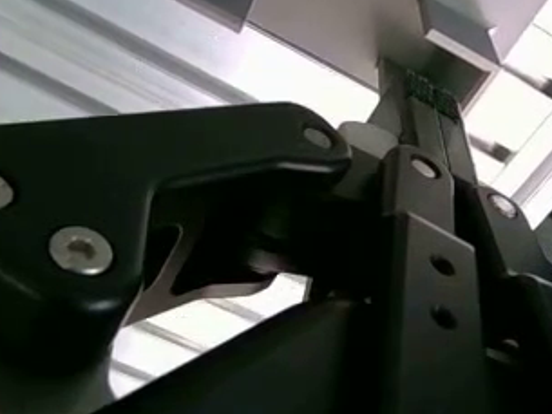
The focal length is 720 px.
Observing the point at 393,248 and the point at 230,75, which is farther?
the point at 230,75

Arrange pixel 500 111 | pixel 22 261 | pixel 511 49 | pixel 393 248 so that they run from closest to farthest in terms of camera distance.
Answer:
pixel 22 261, pixel 393 248, pixel 511 49, pixel 500 111

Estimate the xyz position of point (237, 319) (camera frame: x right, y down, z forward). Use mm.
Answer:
(-21, 63, 416)

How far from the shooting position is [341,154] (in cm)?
11.6

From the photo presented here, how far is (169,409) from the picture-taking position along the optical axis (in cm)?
6.8

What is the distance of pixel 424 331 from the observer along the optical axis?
81mm

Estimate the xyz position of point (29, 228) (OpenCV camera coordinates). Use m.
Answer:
(-0.026, 0.002, 0.079)

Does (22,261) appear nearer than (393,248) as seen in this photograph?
Yes

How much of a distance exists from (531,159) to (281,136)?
0.836 feet

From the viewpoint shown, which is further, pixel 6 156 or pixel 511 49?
pixel 511 49

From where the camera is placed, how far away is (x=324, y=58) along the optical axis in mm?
313

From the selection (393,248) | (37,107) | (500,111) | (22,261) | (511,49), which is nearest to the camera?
(22,261)

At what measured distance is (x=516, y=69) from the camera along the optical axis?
1.022 feet

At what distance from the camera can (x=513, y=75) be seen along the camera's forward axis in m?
0.313

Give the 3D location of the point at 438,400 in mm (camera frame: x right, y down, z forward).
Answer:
(17, 20, 73)

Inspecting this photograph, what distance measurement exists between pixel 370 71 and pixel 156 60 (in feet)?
0.317

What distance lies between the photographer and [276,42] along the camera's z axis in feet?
1.034

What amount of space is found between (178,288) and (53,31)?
0.243 m

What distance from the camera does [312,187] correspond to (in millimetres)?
113

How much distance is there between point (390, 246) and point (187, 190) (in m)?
0.028

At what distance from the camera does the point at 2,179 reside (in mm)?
83
